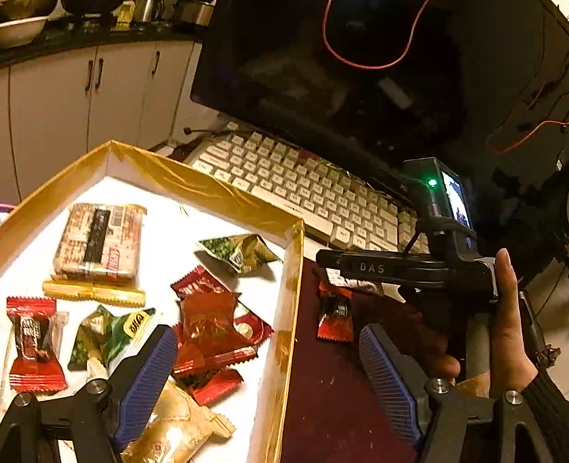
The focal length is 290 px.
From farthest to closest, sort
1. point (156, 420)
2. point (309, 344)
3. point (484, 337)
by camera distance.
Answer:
point (309, 344)
point (484, 337)
point (156, 420)

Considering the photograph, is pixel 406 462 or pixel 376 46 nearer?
pixel 406 462

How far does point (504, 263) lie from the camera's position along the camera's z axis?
0.520 feet

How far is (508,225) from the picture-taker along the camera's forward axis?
1.293 feet

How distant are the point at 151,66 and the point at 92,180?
3.958 ft

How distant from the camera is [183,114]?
5.089 ft

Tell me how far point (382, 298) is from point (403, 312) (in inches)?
1.33

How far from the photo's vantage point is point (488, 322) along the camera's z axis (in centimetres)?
17.0

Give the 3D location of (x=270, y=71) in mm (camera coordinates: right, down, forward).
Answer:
(-16, -218, 347)

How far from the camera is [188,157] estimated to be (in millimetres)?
340

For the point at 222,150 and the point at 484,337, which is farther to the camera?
the point at 222,150

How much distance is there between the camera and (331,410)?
0.190 metres

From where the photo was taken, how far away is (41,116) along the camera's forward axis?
24.95 inches

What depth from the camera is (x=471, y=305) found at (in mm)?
173

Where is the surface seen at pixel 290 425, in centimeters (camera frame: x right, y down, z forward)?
(0.6, 13.6, 16.9)

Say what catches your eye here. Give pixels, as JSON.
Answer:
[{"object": "gold box", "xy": [286, 299]}]

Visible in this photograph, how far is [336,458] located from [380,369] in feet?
0.440

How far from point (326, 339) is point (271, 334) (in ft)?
0.185
